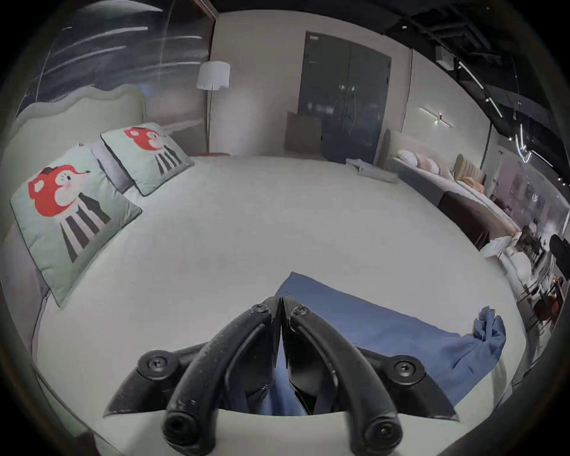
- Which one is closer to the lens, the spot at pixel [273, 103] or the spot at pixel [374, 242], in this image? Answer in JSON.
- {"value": "spot at pixel [374, 242]"}
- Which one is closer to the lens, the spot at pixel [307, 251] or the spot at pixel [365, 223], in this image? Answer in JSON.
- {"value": "spot at pixel [307, 251]"}
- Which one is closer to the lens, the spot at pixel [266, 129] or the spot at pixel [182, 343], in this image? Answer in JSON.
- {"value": "spot at pixel [182, 343]"}
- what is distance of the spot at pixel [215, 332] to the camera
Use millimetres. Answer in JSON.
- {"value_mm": 210}
